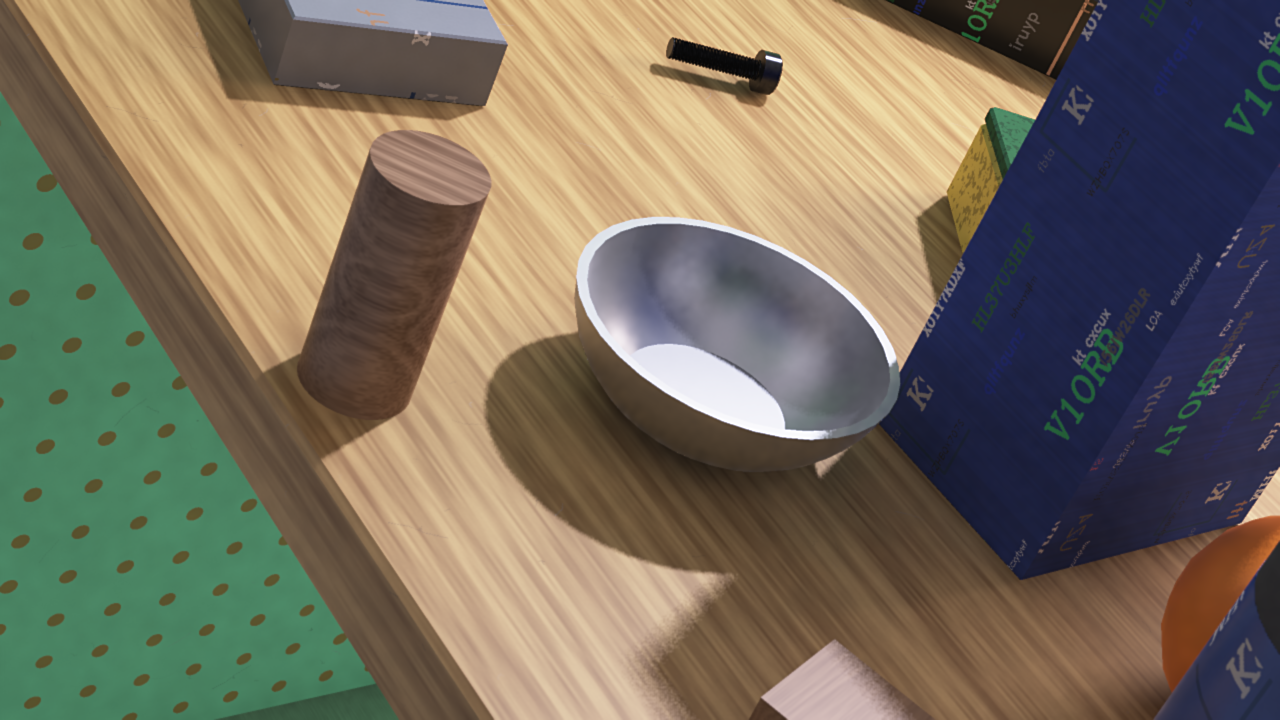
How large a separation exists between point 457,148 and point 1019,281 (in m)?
0.16

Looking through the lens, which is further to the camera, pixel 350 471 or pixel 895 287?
pixel 895 287

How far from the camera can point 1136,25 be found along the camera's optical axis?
56.8cm

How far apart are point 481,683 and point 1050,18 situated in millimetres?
470

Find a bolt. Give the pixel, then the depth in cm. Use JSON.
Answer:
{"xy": [731, 63], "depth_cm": 78.6}

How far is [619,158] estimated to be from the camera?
72.5cm

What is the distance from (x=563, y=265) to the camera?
0.66m

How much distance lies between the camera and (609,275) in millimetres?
628

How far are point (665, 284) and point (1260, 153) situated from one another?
0.18m

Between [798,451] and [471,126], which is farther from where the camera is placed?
[471,126]

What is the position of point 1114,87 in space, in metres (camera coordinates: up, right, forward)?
(0.070, 0.123, 0.575)

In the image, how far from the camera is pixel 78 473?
1.34 meters

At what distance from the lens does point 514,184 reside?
0.69 m

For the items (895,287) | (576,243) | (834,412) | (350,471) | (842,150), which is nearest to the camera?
(350,471)

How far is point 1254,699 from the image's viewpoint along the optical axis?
0.43 metres

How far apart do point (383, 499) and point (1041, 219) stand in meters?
0.19

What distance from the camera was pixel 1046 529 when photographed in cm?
61.0

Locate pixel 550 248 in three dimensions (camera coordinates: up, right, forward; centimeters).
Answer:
(3.3, -2.7, 66.8)
